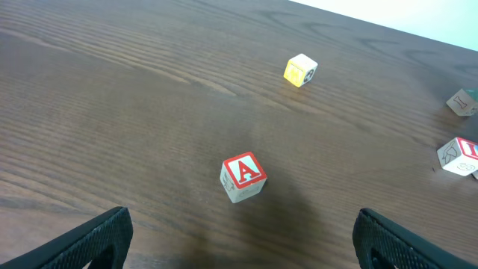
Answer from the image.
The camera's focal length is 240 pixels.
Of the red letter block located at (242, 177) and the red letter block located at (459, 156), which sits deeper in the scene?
The red letter block located at (459, 156).
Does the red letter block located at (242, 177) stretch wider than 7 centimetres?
No.
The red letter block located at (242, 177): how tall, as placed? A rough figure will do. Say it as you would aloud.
Three centimetres.
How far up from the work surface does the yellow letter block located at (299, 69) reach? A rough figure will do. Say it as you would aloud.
Three centimetres.
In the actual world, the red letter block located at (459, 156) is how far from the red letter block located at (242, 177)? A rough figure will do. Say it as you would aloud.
Twenty-six centimetres.
